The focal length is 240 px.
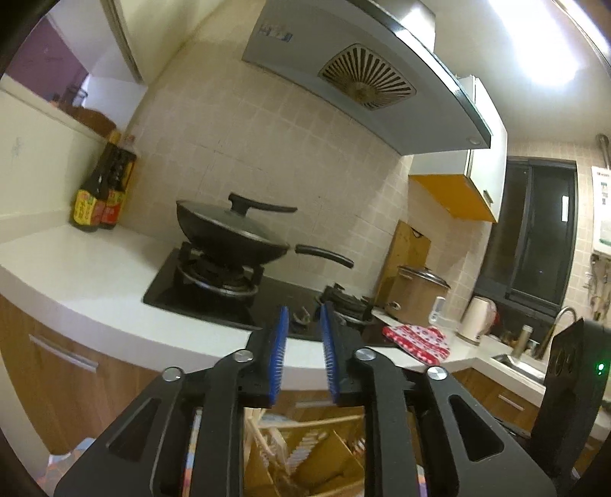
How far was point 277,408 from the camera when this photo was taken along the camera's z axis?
1.128 ft

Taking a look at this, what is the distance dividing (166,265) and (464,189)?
123.2 cm

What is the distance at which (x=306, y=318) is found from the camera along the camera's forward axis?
0.479m

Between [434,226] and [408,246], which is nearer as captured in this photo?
[408,246]

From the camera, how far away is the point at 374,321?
72.5cm

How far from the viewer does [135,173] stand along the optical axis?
0.627m

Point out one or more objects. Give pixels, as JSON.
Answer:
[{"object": "range hood", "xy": [275, 34]}, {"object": "white countertop", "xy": [76, 275]}]

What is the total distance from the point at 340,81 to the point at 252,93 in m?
0.341

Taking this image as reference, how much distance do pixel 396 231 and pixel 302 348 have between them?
3.040 feet

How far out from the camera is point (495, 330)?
1.091m

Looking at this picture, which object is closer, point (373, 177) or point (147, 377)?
point (147, 377)

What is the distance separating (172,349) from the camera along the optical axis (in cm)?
24.3

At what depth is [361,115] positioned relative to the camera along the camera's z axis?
0.886 meters

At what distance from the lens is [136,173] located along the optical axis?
2.057 ft

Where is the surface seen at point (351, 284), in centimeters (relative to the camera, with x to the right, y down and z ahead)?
(21.8, 14.6, 109.1)

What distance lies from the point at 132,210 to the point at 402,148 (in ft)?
3.927

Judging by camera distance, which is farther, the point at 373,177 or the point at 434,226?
the point at 434,226

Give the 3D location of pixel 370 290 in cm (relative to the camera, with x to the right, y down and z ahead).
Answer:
(32.9, 19.0, 115.1)
